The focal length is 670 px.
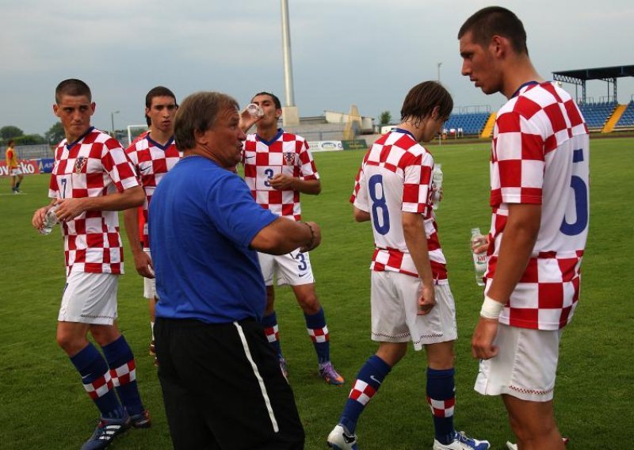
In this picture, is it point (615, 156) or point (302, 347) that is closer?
point (302, 347)

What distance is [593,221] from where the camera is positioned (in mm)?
12086

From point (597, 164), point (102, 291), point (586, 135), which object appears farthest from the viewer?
point (597, 164)

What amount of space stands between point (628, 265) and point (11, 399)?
7.29 metres

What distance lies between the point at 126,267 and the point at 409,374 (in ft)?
22.1

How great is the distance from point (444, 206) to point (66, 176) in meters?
11.6

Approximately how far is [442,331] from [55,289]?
690cm

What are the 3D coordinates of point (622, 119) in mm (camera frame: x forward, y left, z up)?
(66438, -30075, 10415)

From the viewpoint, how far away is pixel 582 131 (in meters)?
2.75

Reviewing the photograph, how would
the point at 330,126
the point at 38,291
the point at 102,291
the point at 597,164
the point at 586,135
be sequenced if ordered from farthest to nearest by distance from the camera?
the point at 330,126
the point at 597,164
the point at 38,291
the point at 102,291
the point at 586,135

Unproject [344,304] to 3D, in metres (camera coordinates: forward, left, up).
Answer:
(7.79, -0.32, -0.92)

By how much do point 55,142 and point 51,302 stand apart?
226ft

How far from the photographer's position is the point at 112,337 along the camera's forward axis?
486cm

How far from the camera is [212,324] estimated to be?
283 cm

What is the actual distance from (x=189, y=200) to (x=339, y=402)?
280 cm

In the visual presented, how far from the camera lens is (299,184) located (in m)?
5.96

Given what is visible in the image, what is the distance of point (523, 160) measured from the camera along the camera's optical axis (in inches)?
103

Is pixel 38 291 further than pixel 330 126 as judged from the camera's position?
No

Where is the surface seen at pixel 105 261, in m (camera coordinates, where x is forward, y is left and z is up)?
(4.68, 1.47, -0.25)

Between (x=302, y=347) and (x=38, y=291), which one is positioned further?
(x=38, y=291)

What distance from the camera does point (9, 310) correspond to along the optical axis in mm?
8273

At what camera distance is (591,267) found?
8695mm

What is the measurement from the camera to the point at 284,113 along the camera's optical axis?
7225 centimetres
